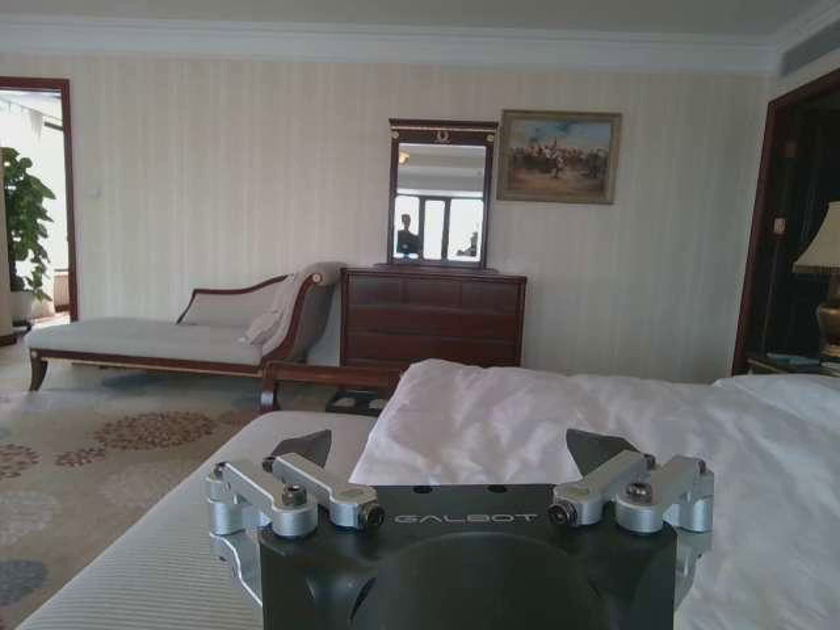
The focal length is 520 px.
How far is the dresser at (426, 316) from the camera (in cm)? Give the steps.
True size ≈ 111.9 cm
Endpoints: (343, 315), (523, 318)
Size in the image = sqrt((523 - 343)^2 + (318 - 315)^2) = 180 px
Distance = focal length * true size / size in the image = 520 * 111.9 / 180 = 323.3 cm
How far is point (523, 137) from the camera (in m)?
3.500
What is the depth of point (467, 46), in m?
3.441
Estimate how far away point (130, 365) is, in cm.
310.0
